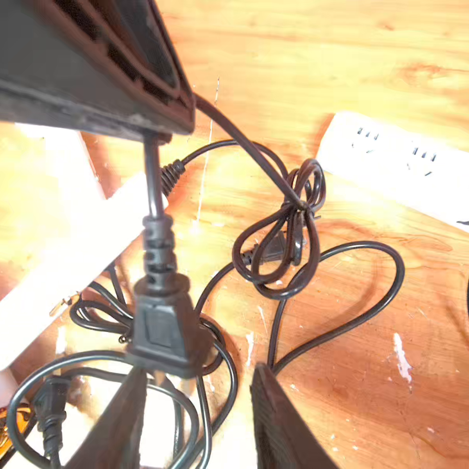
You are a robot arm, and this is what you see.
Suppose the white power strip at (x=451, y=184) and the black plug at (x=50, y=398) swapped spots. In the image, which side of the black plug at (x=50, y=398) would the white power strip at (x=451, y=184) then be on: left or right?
left

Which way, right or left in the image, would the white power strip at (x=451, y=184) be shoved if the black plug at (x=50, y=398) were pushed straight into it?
right

